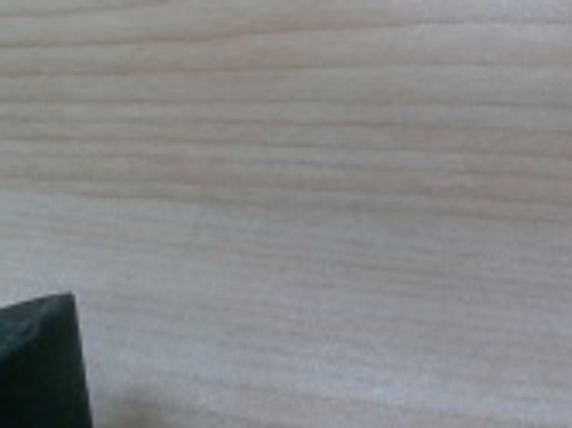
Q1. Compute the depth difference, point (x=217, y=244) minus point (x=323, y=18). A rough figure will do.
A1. -0.02 m

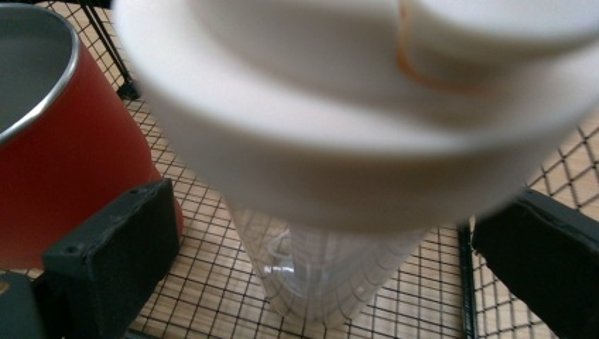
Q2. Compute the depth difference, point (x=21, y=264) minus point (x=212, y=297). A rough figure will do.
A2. -0.09 m

